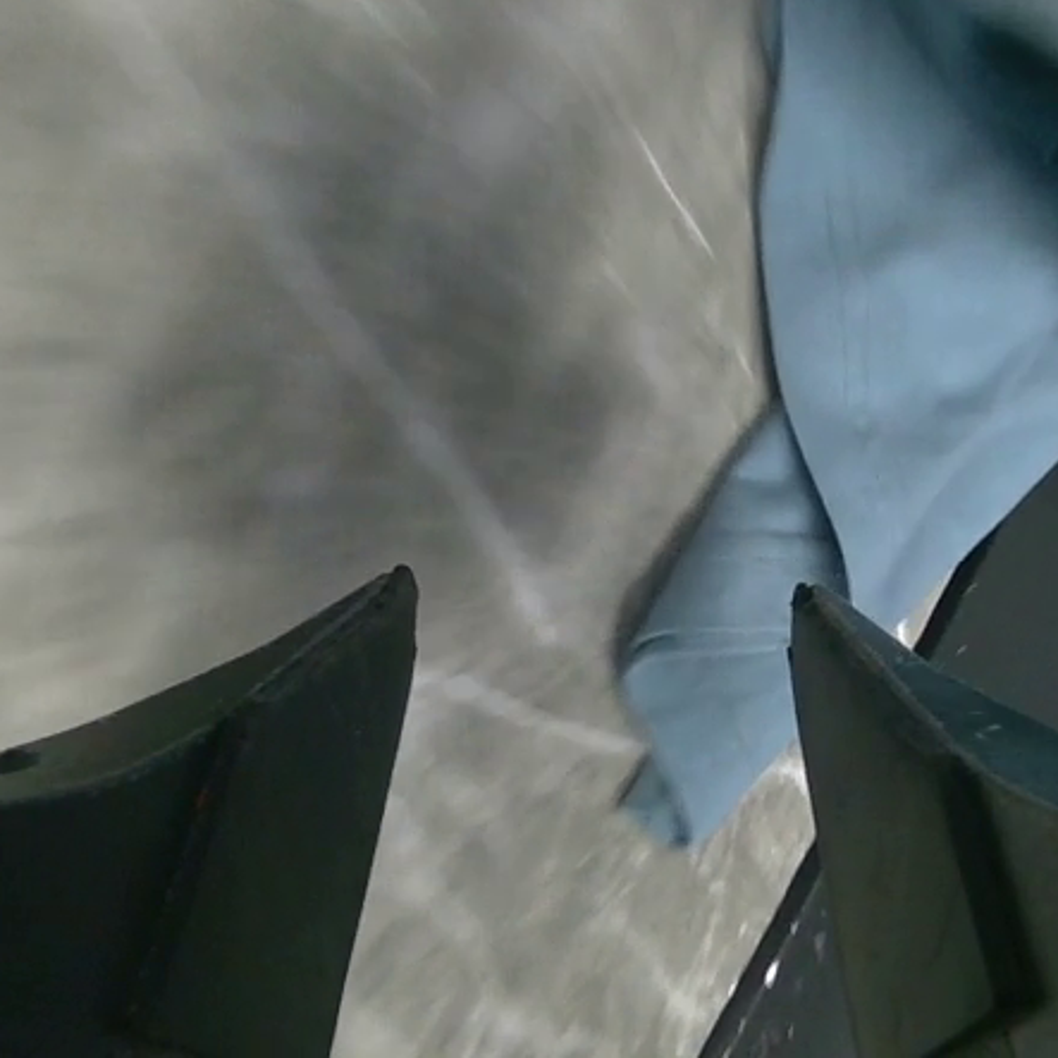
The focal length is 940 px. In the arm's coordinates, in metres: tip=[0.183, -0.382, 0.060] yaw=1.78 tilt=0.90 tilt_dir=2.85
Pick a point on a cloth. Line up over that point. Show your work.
Cloth: pixel (1011, 232)
Spot straight below the gripper: (483, 549)
Error right in the image ~ 0.129 m
Error up in the image ~ 0.072 m
Image right, in the arm's axes = (cos(yaw), sin(yaw)) = (cos(1.78), sin(1.78)) = (-0.208, 0.978)
Image up, in the arm's axes = (-sin(yaw), cos(yaw)) = (-0.978, -0.208)
Move = error right * image right + error up * image up = 0.129 * (-0.208, 0.978) + 0.072 * (-0.978, -0.208) = (-0.097, 0.111) m
New position = tip + move = (0.183, -0.382) + (-0.097, 0.111) = (0.086, -0.271) m
Length of the move = sqrt((-0.097)**2 + 0.111**2) = 0.147 m
Lined up already (within 0.02 m)? 0.147 >= 0.02, so no
